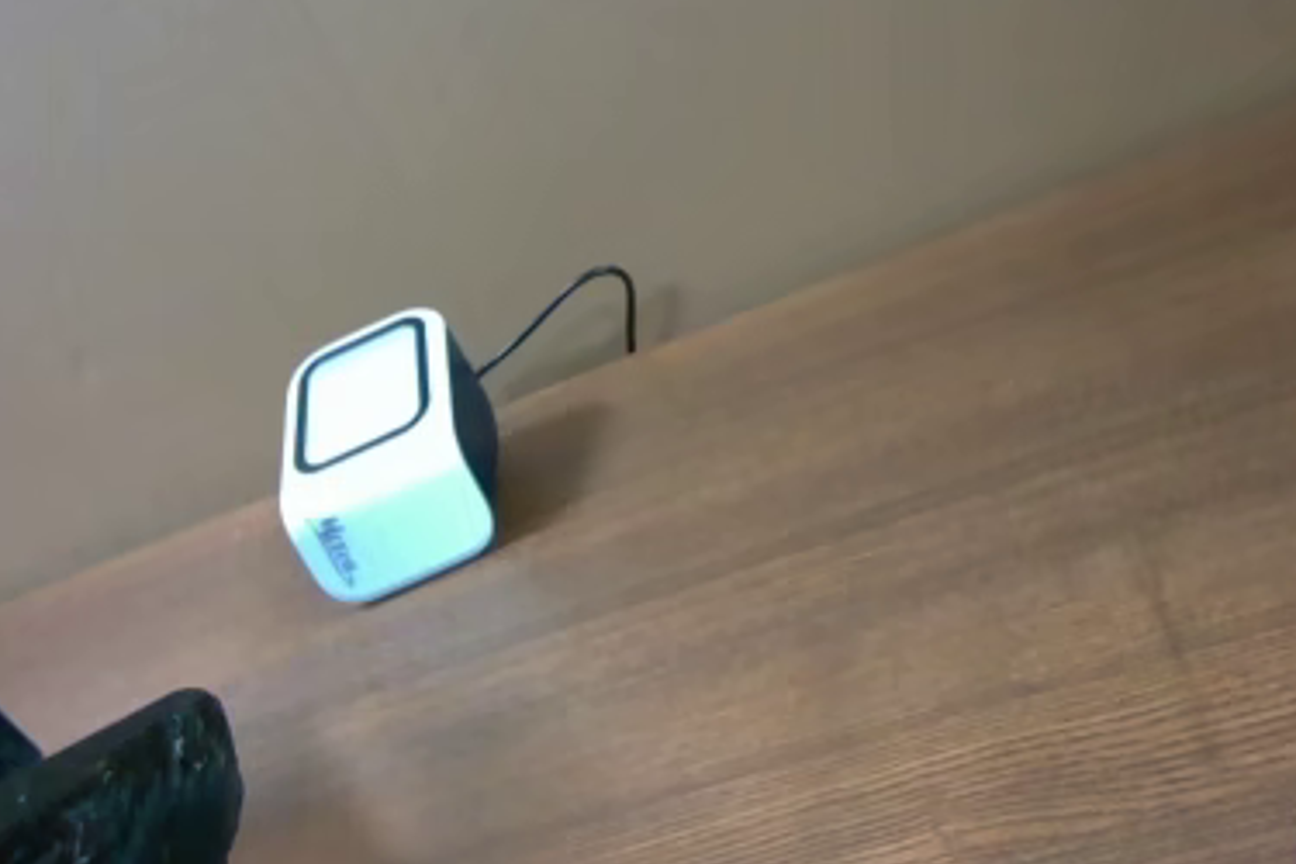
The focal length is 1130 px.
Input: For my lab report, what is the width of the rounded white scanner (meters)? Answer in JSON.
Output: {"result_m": 0.100}
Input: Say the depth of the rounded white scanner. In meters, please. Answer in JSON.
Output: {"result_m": 0.520}
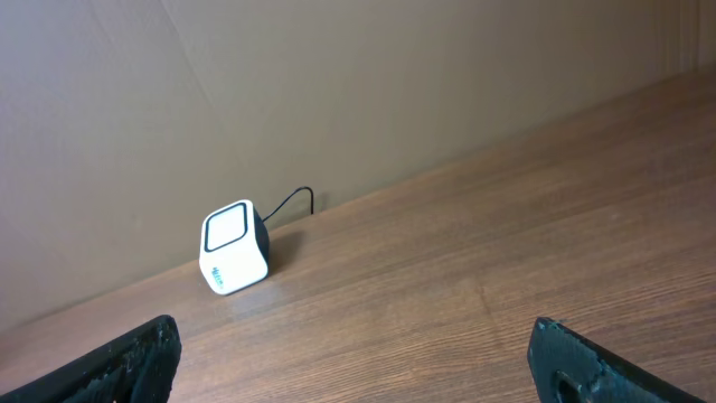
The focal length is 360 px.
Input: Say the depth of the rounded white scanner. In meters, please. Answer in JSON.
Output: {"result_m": 0.527}
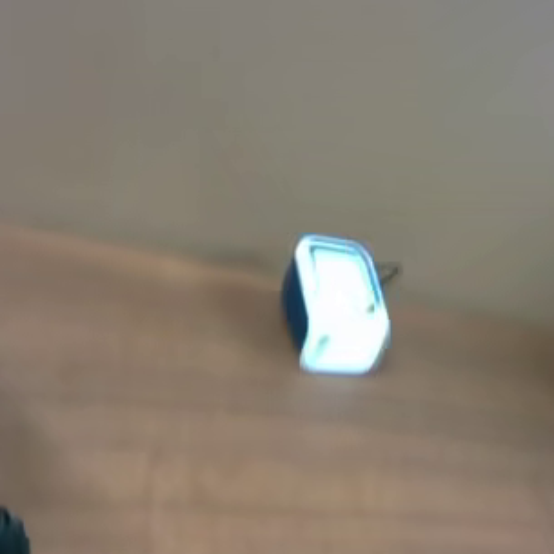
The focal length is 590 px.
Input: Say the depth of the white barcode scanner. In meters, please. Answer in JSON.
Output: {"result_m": 0.589}
